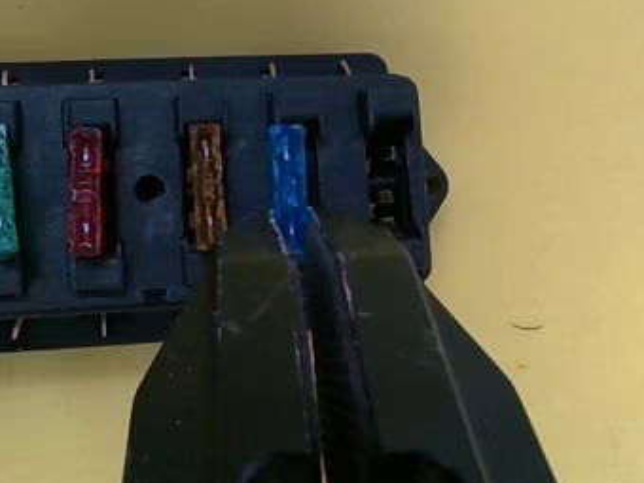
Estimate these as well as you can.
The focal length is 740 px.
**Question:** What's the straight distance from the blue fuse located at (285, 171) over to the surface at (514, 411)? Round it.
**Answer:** about 2 inches

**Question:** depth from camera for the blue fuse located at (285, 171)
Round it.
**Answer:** about 4 inches

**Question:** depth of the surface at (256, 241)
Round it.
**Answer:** about 4 inches

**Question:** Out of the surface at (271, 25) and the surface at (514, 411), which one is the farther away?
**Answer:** the surface at (271, 25)

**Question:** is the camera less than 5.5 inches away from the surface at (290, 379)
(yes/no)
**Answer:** yes

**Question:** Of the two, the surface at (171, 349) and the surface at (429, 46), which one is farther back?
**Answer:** the surface at (429, 46)

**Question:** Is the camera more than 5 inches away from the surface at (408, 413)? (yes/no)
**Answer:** no

